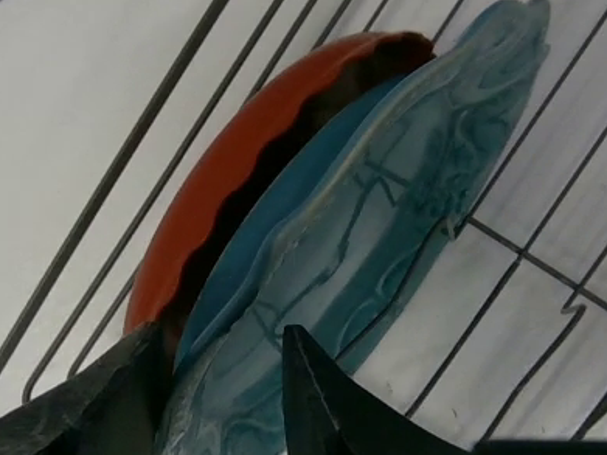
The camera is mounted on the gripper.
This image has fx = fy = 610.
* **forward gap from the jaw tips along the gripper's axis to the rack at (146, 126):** 18.7 cm.
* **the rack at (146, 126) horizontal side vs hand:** Left.
